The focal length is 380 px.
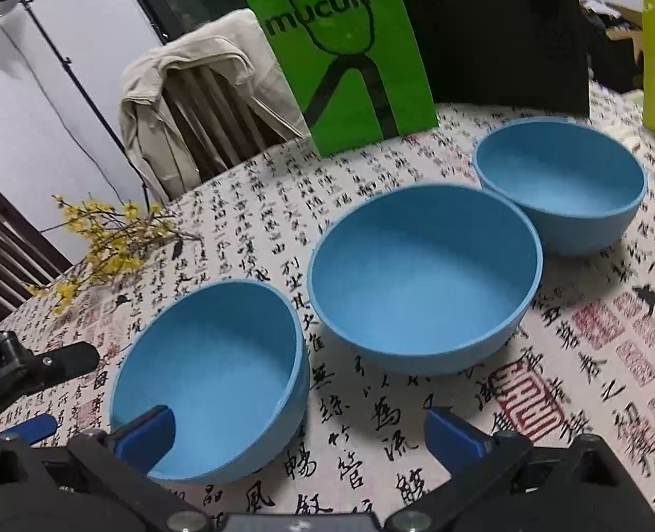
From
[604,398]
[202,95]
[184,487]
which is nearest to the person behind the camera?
[604,398]

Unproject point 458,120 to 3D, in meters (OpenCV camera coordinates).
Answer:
(0.187, -0.213, 0.498)

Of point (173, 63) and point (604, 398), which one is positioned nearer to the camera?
point (604, 398)

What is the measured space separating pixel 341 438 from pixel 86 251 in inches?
58.01

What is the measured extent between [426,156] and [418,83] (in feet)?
0.348

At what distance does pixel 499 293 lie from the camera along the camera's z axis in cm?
25.8

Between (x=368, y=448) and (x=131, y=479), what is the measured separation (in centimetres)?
19.8

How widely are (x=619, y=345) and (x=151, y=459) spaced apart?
28.9 centimetres

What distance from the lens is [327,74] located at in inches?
17.65

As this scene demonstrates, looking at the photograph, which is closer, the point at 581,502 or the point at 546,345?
the point at 581,502

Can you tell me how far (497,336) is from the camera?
0.603 ft

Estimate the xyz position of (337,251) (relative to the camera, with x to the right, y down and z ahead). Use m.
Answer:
(0.007, -0.011, 0.281)

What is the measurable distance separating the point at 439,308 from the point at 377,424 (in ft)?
0.323

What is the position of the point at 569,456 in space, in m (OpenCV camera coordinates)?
(0.056, 0.040, 0.066)

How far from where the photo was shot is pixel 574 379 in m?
0.210

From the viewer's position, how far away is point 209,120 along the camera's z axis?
1127 mm

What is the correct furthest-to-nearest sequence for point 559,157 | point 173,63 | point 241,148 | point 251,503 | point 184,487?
1. point 241,148
2. point 173,63
3. point 559,157
4. point 184,487
5. point 251,503

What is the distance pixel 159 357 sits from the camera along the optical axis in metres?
0.276

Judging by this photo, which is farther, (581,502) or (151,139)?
(151,139)

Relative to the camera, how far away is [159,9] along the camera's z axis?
1403mm

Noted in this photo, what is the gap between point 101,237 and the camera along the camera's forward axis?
486mm

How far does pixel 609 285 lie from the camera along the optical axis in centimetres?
24.7

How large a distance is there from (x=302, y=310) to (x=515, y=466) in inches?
10.81
